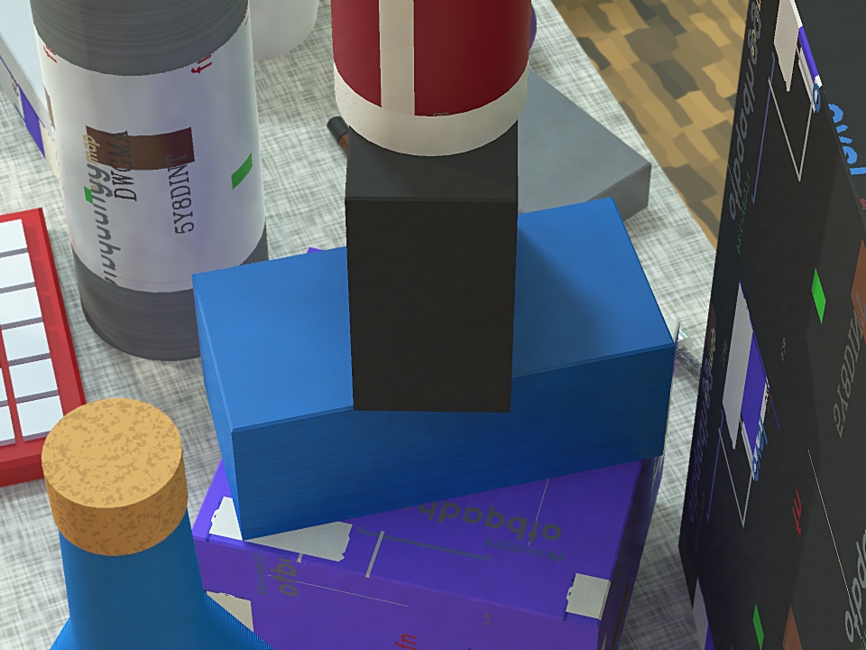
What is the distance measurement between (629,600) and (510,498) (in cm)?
9.6

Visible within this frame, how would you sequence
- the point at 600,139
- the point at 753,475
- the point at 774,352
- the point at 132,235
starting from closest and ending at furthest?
the point at 774,352 < the point at 753,475 < the point at 132,235 < the point at 600,139

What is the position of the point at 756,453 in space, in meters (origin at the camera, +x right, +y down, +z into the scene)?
(0.097, 0.039, 0.706)

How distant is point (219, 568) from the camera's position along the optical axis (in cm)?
74.8

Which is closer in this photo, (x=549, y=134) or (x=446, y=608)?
(x=446, y=608)

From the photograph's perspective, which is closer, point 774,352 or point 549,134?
point 774,352

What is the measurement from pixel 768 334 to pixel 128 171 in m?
0.269

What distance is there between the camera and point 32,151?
0.995 meters

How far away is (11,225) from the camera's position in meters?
0.943

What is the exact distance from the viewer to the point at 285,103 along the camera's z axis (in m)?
1.014

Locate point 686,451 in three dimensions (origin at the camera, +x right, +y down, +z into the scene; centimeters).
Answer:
(9.5, 4.8, 88.8)

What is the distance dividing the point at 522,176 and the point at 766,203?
0.956 ft

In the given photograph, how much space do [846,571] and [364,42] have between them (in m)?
0.186

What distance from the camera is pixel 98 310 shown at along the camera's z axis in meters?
0.911

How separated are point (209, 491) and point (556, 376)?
12.0 cm

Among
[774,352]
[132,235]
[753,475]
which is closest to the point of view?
[774,352]

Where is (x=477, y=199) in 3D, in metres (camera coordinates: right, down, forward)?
(0.012, -0.034, 0.633)

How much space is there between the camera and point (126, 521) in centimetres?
49.9

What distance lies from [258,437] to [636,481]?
12.9 centimetres

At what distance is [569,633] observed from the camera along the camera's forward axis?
723mm

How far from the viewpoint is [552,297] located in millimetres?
731

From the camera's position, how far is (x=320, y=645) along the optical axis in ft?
2.513
